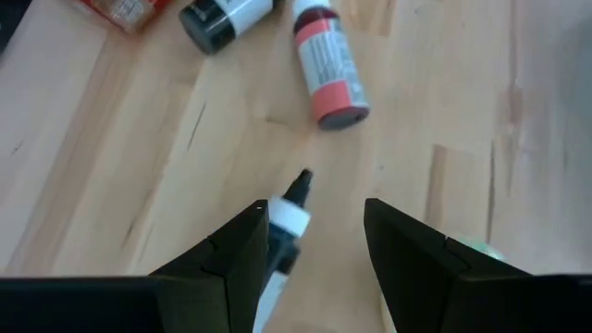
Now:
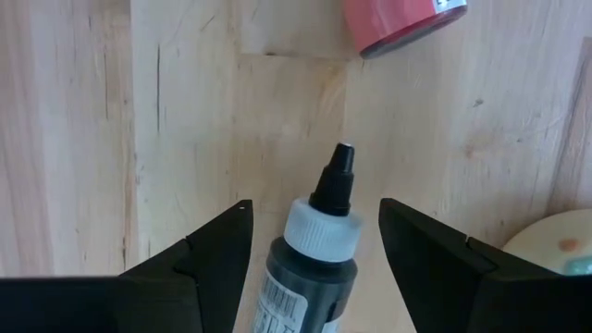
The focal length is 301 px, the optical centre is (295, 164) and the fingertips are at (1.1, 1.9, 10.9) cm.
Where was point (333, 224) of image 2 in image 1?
[296, 209]
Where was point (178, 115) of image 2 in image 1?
[204, 142]
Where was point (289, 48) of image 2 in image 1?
[281, 119]
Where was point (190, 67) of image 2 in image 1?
[219, 118]
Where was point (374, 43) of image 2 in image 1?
[322, 117]
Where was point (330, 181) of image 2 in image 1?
[296, 187]
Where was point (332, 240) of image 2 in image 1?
[294, 217]
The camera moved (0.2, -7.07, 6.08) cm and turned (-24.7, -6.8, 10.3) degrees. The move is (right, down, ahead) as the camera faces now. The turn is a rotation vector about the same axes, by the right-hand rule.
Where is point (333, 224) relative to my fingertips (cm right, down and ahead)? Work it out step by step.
In image 1: (296, 209)
Lens distortion: small
With the camera's turn undone = (296, 209) rotated by (24.7, 6.8, -10.3) degrees = (329, 73)
Shift in y = 73 - 224 = -151 px
Pixels from centre = 73 - 164 = -91 px
Depth = (focal length * move down - pixels from centre * move ahead) / shift = (301 * (-7.07) - (-91) * 6.08) / (-151) = (-2128.07 - (-553.28)) / (-151) = -1574.79 / (-151) = 10.4 cm
Right of the camera = (x - centre x) * depth / focal length = (333 - 295) * 10.4 / 301 = 1.3 cm
Down from the camera = (y - centre y) * depth / focal length = (224 - 164) * 10.4 / 301 = 2.1 cm
Offset = (right, down, depth) - fingertips = (1.3, 2.1, 10.4) - (1.1, 1.9, 10.9) = (0.2, 0.2, -0.5) cm
Between the fingers? yes
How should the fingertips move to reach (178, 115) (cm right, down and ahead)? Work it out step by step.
In image 1: (204, 142)
Lens distortion: small
With the camera's turn undone = (204, 142) rotated by (24.7, 6.8, -10.3) degrees = (218, 18)
Shift in y = 18 - 115 = -97 px
Pixels from centre = 18 - 164 = -146 px
Depth = (focal length * move down - pixels from centre * move ahead) / shift = (301 * (-7.07) - (-146) * 6.08) / (-97) = (-2128.07 - (-887.68)) / (-97) = -1240.39 / (-97) = 12.8 cm
Right of the camera = (x - centre x) * depth / focal length = (178 - 295) * 12.8 / 301 = -5.0 cm
Down from the camera = (y - centre y) * depth / focal length = (115 - 164) * 12.8 / 301 = -2.1 cm
Offset = (right, down, depth) - fingertips = (-5.0, -2.1, 12.8) - (1.1, 1.9, 10.9) = (-6.1, -4.0, 1.9) cm
Between the fingers? no
